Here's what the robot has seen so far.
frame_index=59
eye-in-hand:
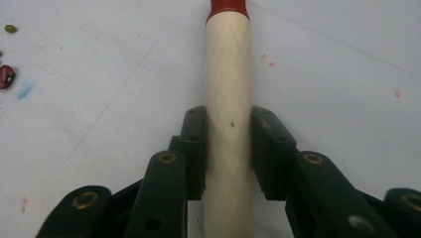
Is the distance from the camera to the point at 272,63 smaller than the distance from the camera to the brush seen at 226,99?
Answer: no
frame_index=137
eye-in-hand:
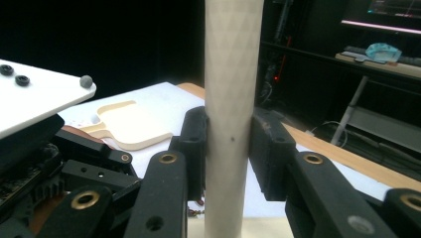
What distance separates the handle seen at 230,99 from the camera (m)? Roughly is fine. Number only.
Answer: 0.09
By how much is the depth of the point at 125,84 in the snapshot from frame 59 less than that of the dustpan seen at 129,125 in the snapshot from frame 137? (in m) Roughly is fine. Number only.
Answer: 0.34
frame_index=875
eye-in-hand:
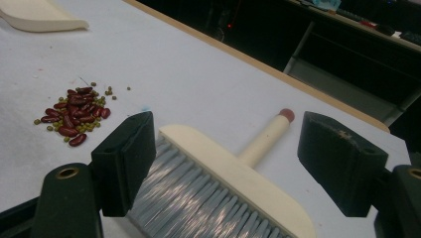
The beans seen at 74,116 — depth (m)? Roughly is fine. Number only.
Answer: 0.22
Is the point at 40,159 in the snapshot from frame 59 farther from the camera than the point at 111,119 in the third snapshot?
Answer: no
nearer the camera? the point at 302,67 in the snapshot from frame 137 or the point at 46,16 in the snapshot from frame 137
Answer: point at 46,16 in the snapshot from frame 137
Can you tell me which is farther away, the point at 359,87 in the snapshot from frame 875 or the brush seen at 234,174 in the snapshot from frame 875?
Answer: point at 359,87 in the snapshot from frame 875
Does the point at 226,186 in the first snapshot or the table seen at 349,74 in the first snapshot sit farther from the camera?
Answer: table seen at 349,74 in the first snapshot
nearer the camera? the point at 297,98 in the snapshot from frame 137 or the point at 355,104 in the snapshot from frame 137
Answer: point at 355,104 in the snapshot from frame 137
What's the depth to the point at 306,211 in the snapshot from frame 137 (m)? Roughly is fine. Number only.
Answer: 0.07
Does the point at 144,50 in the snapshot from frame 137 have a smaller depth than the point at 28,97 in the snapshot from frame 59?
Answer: no
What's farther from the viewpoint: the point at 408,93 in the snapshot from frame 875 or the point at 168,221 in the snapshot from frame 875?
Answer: point at 408,93 in the snapshot from frame 875
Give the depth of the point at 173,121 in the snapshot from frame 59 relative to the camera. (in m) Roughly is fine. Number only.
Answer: 0.12
